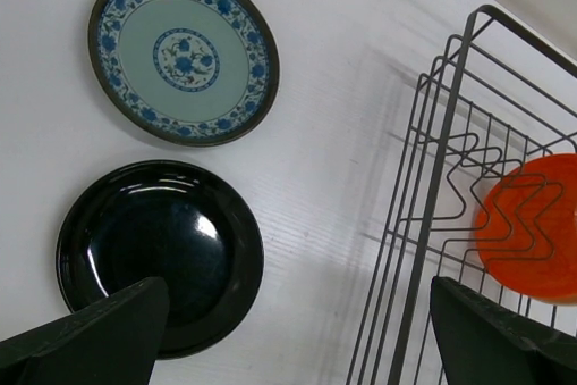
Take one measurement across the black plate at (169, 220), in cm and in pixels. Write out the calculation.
Physical size ≈ 15.0 cm
Edges: (73, 206), (253, 300)
Apparent size = √((253 - 73)² + (300 - 206)²) = 203 px
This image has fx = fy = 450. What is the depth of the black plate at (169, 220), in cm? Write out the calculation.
Depth = focal length × physical size / apparent size = 450 × 15.0 / 203 = 33.3 cm
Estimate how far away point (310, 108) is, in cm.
41.5
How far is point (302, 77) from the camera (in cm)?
41.3
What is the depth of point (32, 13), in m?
0.32
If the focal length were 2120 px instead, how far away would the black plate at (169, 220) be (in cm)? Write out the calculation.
Depth = focal length × physical size / apparent size = 2120 × 15.0 / 203 = 156.7 cm
